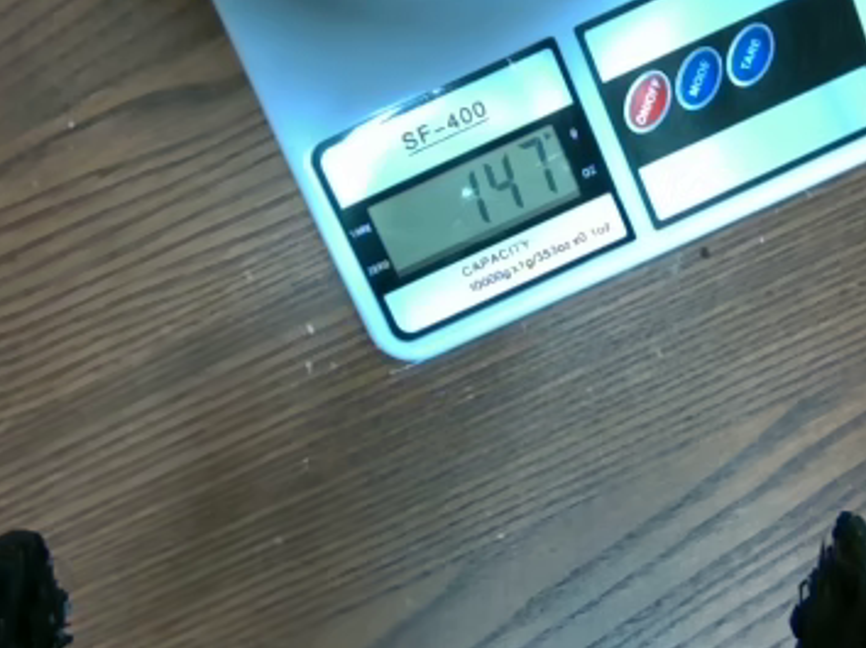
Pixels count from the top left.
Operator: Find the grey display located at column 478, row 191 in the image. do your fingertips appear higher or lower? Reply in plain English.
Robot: The fingertips are lower in the image.
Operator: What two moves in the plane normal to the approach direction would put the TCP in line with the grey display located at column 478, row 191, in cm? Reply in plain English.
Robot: 0.8 cm to the right and 0.6 cm up to line up with the grey display located at column 478, row 191.
